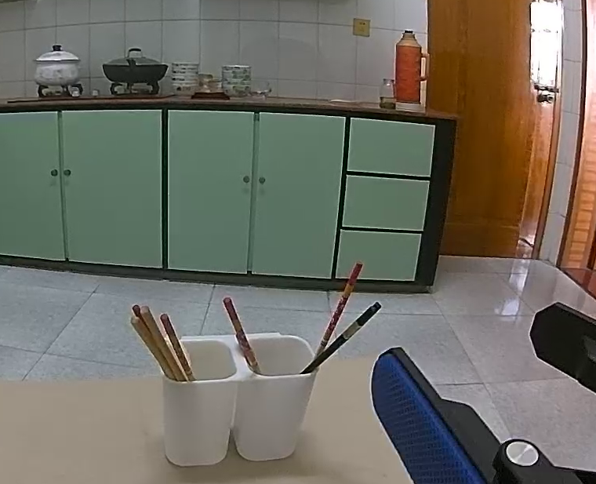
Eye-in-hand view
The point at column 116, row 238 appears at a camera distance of 1.972 m.
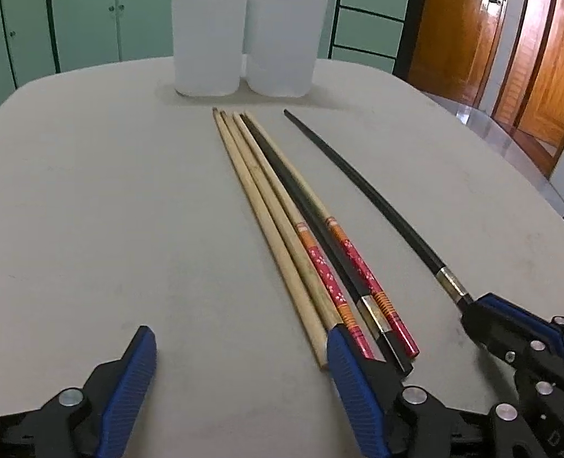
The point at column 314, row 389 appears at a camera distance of 0.121 m.
